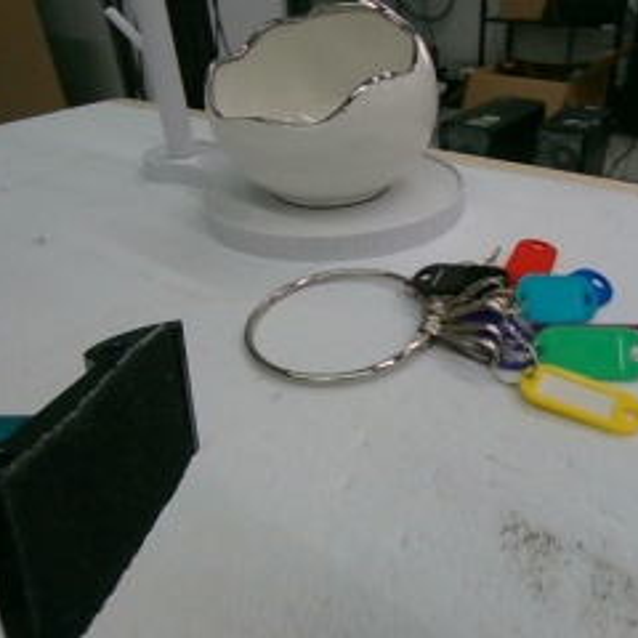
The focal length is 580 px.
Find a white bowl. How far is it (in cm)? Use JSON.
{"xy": [296, 83], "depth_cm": 37.4}
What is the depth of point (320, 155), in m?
0.301
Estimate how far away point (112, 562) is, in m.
0.068
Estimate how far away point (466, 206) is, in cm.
37.6
